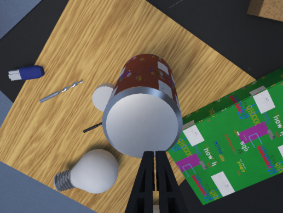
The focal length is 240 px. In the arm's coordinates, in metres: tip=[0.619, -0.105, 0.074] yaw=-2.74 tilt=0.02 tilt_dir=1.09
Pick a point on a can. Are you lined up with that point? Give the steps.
Can: pixel (143, 108)
Where the gripper would land: (154, 98)
Offset right in the picture ≈ -0.009 m
Offset up in the picture ≈ -0.008 m
Picture right, in the arm's axes = (cos(yaw), sin(yaw)) = (cos(-2.74), sin(-2.74)) = (-0.920, -0.391)
Picture up, in the arm's axes = (-sin(yaw), cos(yaw)) = (0.391, -0.920)
Move = offset right * picture right + offset up * picture up = -0.009 * (-0.920, -0.391) + (-0.008) * (0.391, -0.920) = (0.005, 0.011) m
Goal = tip + move = (0.619, -0.105) + (0.005, 0.011) = (0.624, -0.094) m
Length of the move = sqrt(0.005^2 + 0.011^2) = 0.012 m
Lined up (within 0.02 m)? 0.012 < 0.02, so yes
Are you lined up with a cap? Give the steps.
Cap: pixel (102, 95)
Where the gripper would land: (154, 98)
Offset right in the picture ≈ -0.066 m
Offset up in the picture ≈ -0.044 m
Picture right, in the arm's axes = (cos(yaw), sin(yaw)) = (cos(-2.74), sin(-2.74)) = (-0.920, -0.391)
Picture up, in the arm's axes = (-sin(yaw), cos(yaw)) = (0.391, -0.920)
Move = offset right * picture right + offset up * picture up = -0.066 * (-0.920, -0.391) + (-0.044) * (0.391, -0.920) = (0.044, 0.066) m
Goal = tip + move = (0.619, -0.105) + (0.044, 0.066) = (0.663, -0.039) m
Length of the move = sqrt(0.044^2 + 0.066^2) = 0.079 m
Lined up (within 0.02 m)? 0.079 >= 0.02, so no
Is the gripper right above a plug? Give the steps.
Plug: pixel (27, 73)
Where the gripper would land: (154, 98)
Offset right in the picture ≈ -0.157 m
Offset up in the picture ≈ -0.012 m, ignoring height (the point only appears above the landing spot because of the viewpoint)
Picture right, in the arm's axes = (cos(yaw), sin(yaw)) = (cos(-2.74), sin(-2.74)) = (-0.920, -0.391)
Picture up, in the arm's axes = (-sin(yaw), cos(yaw)) = (0.391, -0.920)
Move = offset right * picture right + offset up * picture up = -0.157 * (-0.920, -0.391) + (-0.012) * (0.391, -0.920) = (0.140, 0.072) m
Goal = tip + move = (0.619, -0.105) + (0.140, 0.072) = (0.759, -0.033) m
Length of the move = sqrt(0.140^2 + 0.072^2) = 0.157 m
Lined up (within 0.02 m)? 0.157 >= 0.02, so no
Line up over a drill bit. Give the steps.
Drill bit: pixel (92, 127)
Where the gripper would land: (154, 98)
Offset right in the picture ≈ -0.086 m
Offset up in the picture ≈ -0.093 m
Picture right, in the arm's axes = (cos(yaw), sin(yaw)) = (cos(-2.74), sin(-2.74)) = (-0.920, -0.391)
Picture up, in the arm's axes = (-sin(yaw), cos(yaw)) = (0.391, -0.920)
Move = offset right * picture right + offset up * picture up = -0.086 * (-0.920, -0.391) + (-0.093) * (0.391, -0.920) = (0.043, 0.119) m
Goal = tip + move = (0.619, -0.105) + (0.043, 0.119) = (0.662, 0.014) m
Length of the move = sqrt(0.043^2 + 0.119^2) = 0.127 m
Lined up to begin with (within 0.02 m)? 0.127 >= 0.02, so no
